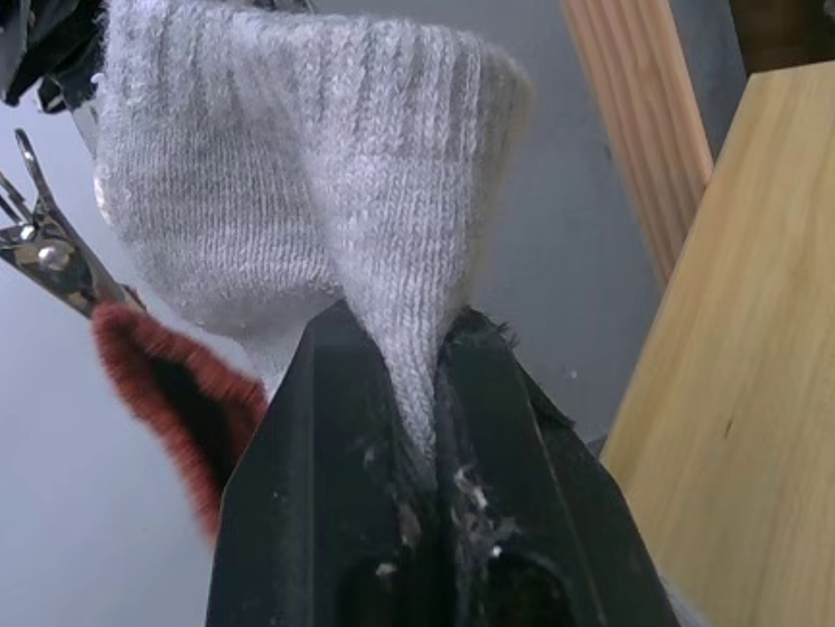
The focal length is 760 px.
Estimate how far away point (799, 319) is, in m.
0.28
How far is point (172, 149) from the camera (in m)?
0.09
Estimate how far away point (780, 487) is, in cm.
23.7
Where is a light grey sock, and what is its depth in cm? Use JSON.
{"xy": [382, 124], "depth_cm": 7.5}
